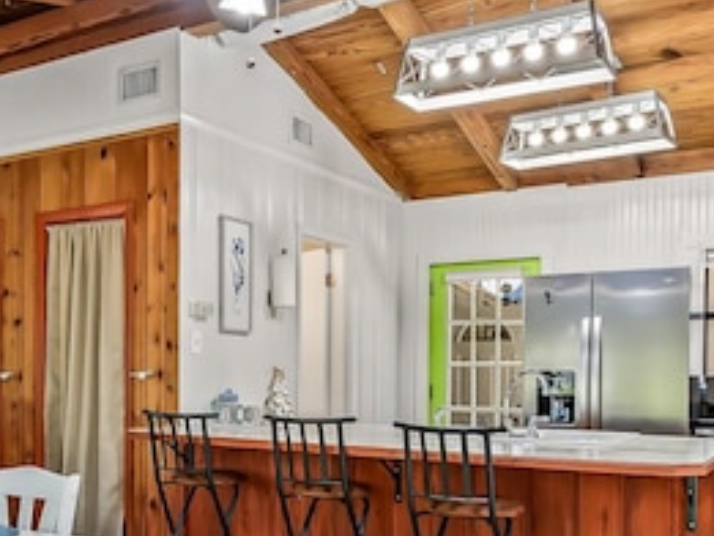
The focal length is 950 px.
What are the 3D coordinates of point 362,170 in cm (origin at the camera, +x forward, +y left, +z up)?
(678, -2, 67)

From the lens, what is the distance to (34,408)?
208 inches

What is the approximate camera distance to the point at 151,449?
4546 mm

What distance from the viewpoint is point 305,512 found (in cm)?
421

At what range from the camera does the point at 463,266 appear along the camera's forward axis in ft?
23.3

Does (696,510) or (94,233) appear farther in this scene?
(94,233)

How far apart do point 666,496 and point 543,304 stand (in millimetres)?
2698

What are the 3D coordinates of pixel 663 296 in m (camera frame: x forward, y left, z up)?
(5.85, -1.78, -0.18)

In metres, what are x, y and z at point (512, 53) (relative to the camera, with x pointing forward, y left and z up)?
(3.94, -0.60, 0.85)

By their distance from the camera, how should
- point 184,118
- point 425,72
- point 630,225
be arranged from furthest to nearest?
point 630,225 > point 184,118 > point 425,72

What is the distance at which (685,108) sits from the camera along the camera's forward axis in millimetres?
5967

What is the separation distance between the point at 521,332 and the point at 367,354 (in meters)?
1.08

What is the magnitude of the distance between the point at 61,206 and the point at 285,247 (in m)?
1.34

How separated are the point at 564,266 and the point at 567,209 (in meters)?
0.39

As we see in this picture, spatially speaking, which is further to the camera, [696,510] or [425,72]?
[425,72]

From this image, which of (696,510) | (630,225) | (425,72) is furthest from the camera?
(630,225)

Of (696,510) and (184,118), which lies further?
(184,118)

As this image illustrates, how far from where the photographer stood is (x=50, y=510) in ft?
9.24

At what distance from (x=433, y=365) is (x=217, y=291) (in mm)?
2530

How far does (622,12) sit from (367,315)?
2.62 metres

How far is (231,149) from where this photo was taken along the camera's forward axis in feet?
17.5

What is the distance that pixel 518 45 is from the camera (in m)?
3.90

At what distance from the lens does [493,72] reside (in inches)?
157
